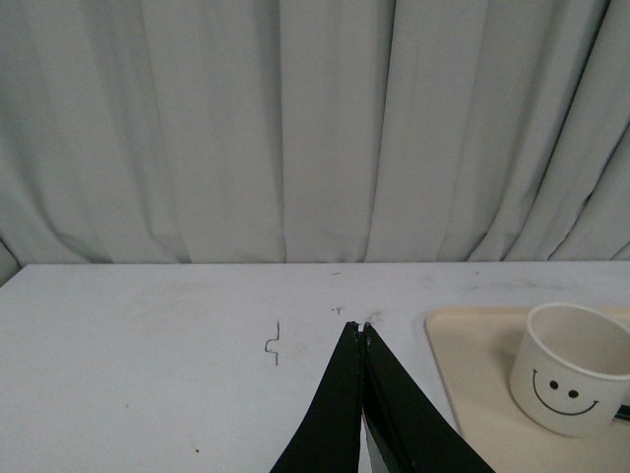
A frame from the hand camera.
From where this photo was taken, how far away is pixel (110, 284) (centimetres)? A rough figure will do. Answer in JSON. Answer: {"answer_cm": 56}
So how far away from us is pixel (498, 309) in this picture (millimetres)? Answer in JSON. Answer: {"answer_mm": 488}
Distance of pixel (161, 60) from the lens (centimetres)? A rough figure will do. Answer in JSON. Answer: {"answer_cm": 41}
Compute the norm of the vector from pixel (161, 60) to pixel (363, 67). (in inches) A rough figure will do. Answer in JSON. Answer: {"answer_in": 8}
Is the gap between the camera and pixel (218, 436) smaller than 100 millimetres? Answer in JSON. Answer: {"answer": false}
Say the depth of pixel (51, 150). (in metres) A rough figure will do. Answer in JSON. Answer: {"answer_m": 0.48}
